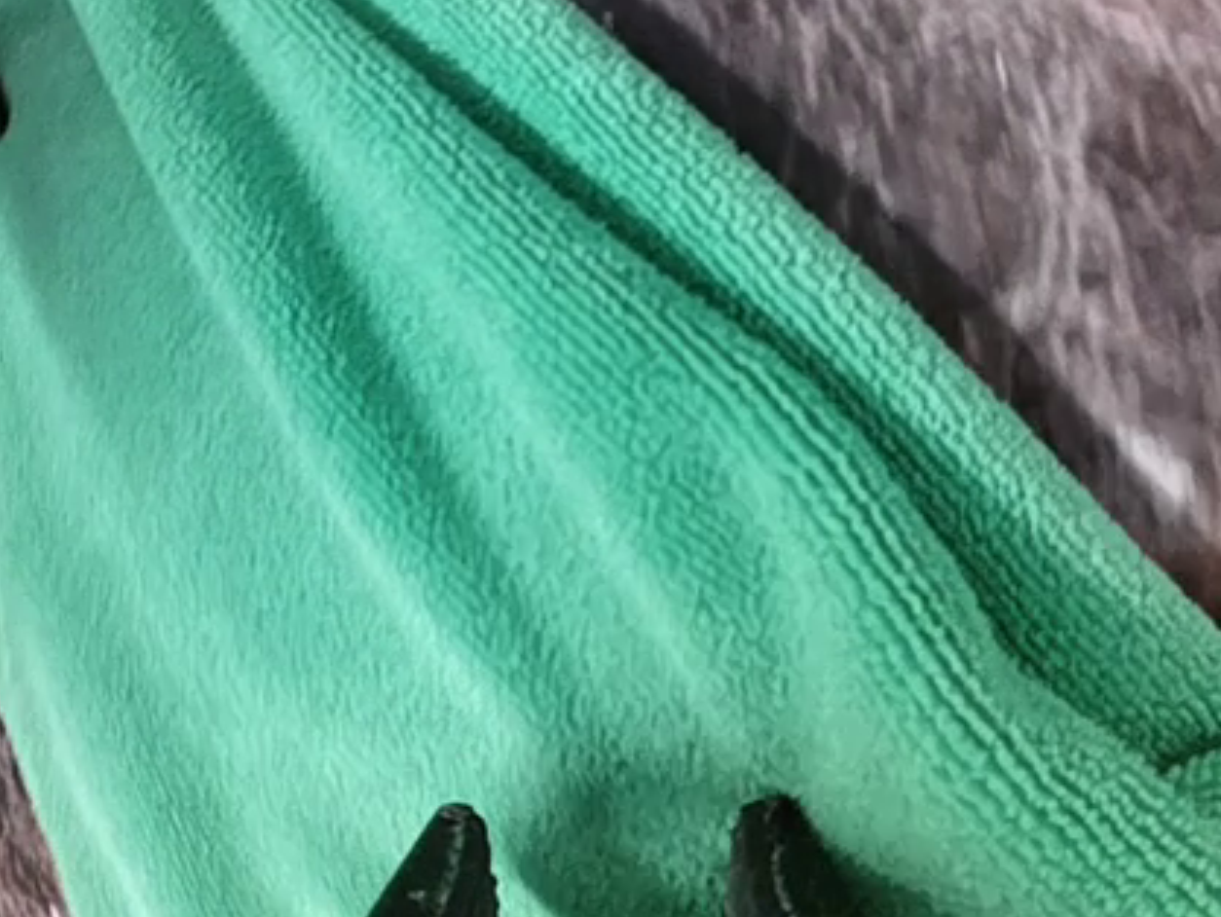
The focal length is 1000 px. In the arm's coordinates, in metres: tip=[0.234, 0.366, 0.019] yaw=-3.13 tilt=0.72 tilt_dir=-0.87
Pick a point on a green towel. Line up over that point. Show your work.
Green towel: pixel (419, 433)
Going straight down, the gripper lands at: (636, 831)
Gap right in the picture ≈ -0.028 m
Gap up in the picture ≈ 0.042 m
Picture right, in the arm's axes = (cos(yaw), sin(yaw)) = (cos(-3.13), sin(-3.13)) = (-1.000, -0.012)
Picture up, in the arm's axes = (-sin(yaw), cos(yaw)) = (0.012, -1.000)
Move = gap right × picture right + gap up × picture up = -0.028 × (-1.000, -0.012) + 0.042 × (0.012, -1.000) = (0.029, -0.042) m
Goal = tip + move = (0.234, 0.366) + (0.029, -0.042) = (0.263, 0.324) m
Distance to move = √(0.029² + (-0.042)²) = 0.051 m
Lined up before moving (within 0.02 m)? 0.051 ≥ 0.02, so no
